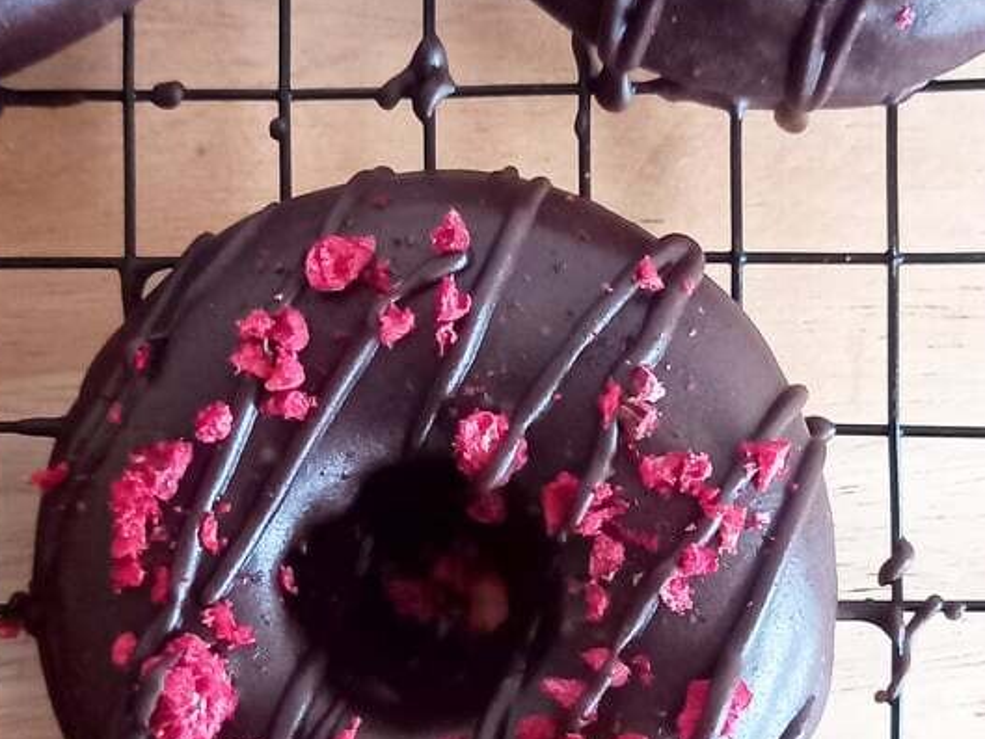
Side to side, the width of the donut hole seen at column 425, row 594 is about 1.0 inches.
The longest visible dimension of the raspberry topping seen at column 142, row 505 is 0.6 inches.
